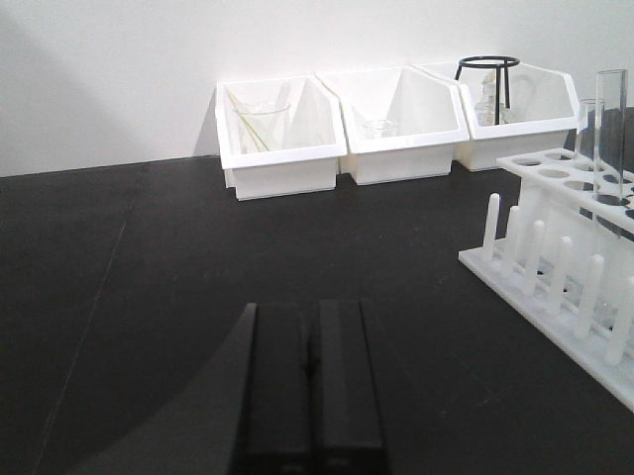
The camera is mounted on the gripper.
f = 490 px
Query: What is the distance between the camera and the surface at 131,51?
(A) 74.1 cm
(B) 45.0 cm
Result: A
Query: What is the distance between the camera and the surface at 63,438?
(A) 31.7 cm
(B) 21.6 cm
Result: A
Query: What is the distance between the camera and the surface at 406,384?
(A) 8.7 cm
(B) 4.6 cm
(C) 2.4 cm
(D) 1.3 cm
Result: A
